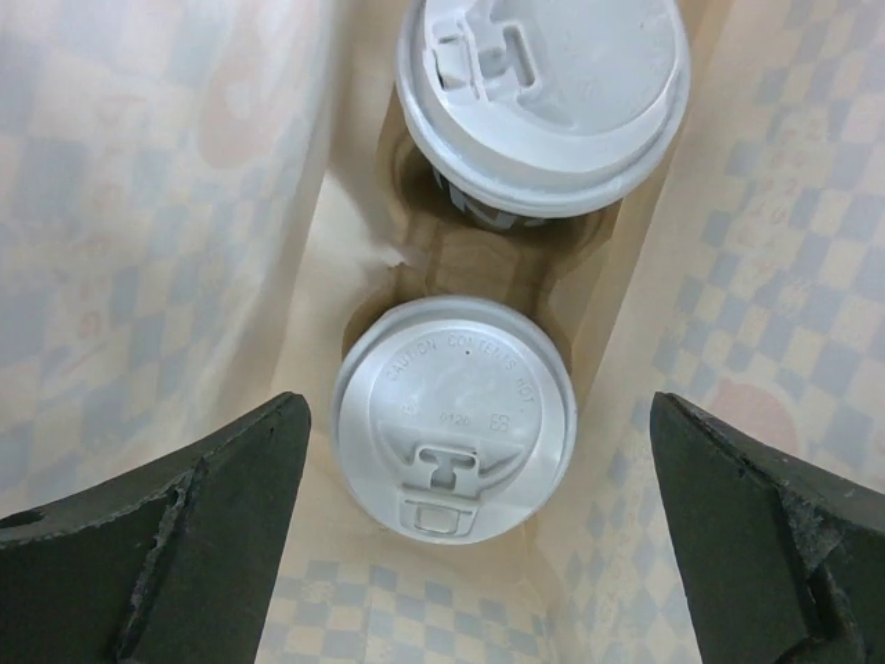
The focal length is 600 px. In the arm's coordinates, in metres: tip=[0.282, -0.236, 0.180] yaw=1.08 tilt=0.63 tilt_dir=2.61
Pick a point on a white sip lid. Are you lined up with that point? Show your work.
White sip lid: at (546, 82)
Where the gripper would land, going straight down: (473, 352)
Error right in the image ~ 0.020 m
Error up in the image ~ 0.082 m
Image right, in the arm's axes = (cos(yaw), sin(yaw)) = (cos(1.08), sin(1.08)) = (0.471, 0.882)
Image up, in the arm's axes = (-sin(yaw), cos(yaw)) = (-0.882, 0.471)
Move = error right * image right + error up * image up = 0.020 * (0.471, 0.882) + 0.082 * (-0.882, 0.471) = (-0.063, 0.056) m
New position = tip + move = (0.282, -0.236) + (-0.063, 0.056) = (0.219, -0.180) m
Distance to move = sqrt((-0.063)**2 + 0.056**2) = 0.084 m
Lined up (within 0.02 m)? 0.084 >= 0.02, so no
